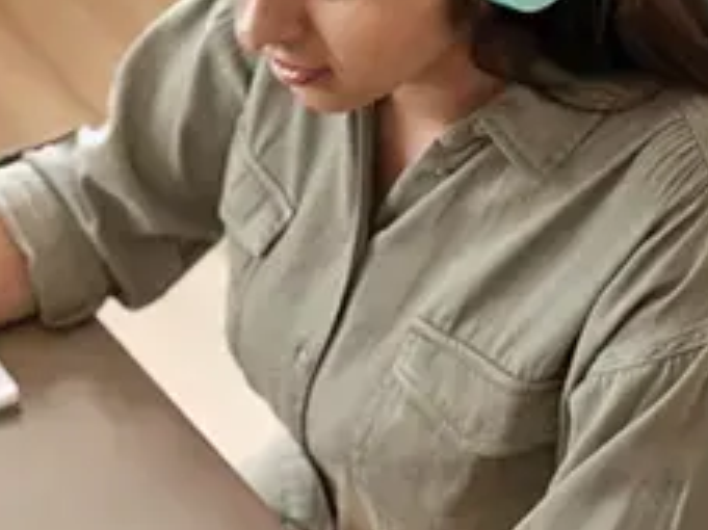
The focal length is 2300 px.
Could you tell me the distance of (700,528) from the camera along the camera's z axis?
104 cm

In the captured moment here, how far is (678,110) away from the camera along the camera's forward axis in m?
1.09

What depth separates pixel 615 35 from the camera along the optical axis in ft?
3.60

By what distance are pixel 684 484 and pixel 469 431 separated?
0.14m

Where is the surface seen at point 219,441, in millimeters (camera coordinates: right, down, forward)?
(-124, 163, 2125)

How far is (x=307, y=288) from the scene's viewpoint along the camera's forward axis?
122 centimetres

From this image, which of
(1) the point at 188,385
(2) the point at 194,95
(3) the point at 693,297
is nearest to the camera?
(3) the point at 693,297

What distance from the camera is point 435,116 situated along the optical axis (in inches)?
45.9

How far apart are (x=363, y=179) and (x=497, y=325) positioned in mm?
116

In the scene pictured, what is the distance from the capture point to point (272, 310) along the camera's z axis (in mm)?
1245

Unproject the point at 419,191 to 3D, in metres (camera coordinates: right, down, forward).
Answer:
(0.03, -0.04, 1.16)

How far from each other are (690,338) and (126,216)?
39 cm

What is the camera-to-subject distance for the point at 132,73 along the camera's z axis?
128 cm

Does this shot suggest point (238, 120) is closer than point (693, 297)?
No

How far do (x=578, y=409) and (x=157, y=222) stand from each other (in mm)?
333

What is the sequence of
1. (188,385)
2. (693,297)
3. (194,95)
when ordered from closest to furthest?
1. (693,297)
2. (194,95)
3. (188,385)

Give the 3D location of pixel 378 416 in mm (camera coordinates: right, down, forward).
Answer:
(12, 77, 1185)

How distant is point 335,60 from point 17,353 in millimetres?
299

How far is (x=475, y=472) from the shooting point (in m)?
1.16

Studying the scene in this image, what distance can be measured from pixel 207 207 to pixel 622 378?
35 cm

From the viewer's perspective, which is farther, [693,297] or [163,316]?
[163,316]

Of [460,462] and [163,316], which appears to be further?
[163,316]

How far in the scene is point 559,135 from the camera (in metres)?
1.11
